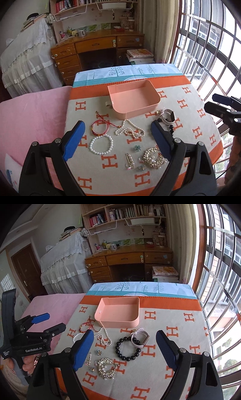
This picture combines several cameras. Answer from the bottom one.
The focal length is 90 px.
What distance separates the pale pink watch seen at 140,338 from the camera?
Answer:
about 31.7 centimetres
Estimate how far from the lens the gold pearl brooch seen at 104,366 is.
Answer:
about 25.9 centimetres
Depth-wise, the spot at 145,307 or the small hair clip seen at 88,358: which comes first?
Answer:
the small hair clip seen at 88,358
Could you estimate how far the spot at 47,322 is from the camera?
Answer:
about 65.8 centimetres
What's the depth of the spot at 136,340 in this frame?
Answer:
about 30.6 centimetres
